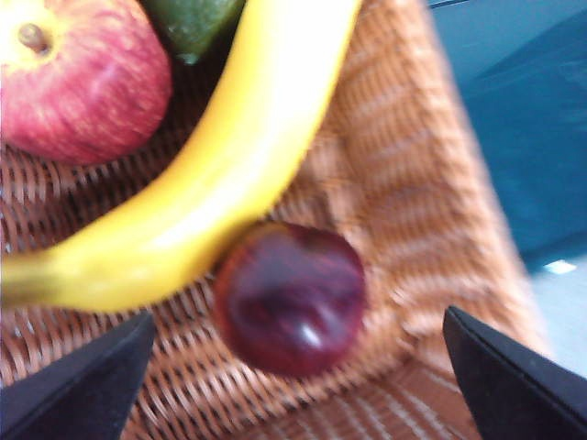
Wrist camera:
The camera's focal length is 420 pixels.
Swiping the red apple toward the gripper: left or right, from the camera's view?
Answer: right
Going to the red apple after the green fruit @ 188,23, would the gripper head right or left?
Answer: left
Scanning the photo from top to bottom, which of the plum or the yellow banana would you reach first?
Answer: the yellow banana
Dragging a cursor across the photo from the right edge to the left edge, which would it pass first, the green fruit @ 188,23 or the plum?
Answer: the plum
